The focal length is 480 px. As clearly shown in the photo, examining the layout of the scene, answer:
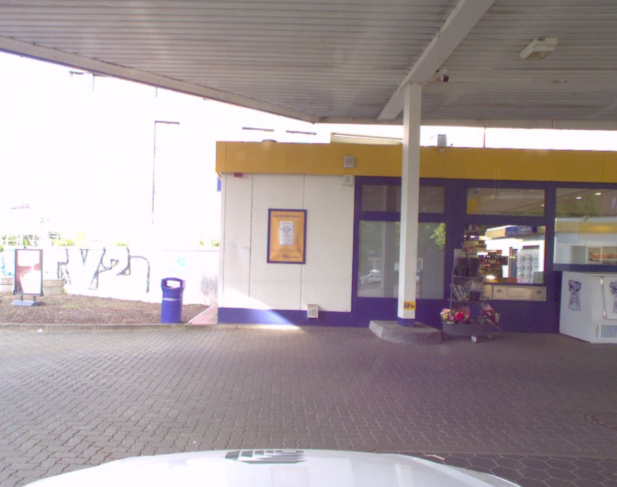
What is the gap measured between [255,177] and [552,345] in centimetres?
597

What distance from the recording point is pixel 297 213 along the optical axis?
9426 mm

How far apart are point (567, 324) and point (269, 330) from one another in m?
5.54

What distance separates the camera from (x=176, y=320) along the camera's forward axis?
9.30 metres

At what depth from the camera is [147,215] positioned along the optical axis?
3844 centimetres

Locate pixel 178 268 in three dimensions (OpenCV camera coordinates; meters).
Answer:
(-4.11, 0.75, 14.56)

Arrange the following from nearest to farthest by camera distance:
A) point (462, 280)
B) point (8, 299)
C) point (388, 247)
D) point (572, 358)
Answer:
point (572, 358), point (462, 280), point (388, 247), point (8, 299)

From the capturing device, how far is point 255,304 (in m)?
9.29

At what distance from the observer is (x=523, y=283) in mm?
9711

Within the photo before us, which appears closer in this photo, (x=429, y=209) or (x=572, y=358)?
(x=572, y=358)

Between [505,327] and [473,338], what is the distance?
164 centimetres

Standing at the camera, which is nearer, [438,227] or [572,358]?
[572,358]

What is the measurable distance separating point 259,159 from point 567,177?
5.84m

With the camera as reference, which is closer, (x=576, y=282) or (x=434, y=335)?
(x=434, y=335)

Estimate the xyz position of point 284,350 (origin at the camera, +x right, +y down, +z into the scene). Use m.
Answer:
(-0.39, 1.62, 7.27)

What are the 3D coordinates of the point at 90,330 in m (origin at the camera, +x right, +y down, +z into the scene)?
(-4.35, 1.69, 9.01)

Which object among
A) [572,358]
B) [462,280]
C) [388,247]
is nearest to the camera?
[572,358]

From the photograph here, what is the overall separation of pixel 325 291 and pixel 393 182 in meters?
2.47

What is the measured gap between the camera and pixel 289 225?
30.8 ft

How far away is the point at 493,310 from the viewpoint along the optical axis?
967 centimetres

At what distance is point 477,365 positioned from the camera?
22.1ft

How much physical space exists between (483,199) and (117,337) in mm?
8889

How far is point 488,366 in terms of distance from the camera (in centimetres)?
676
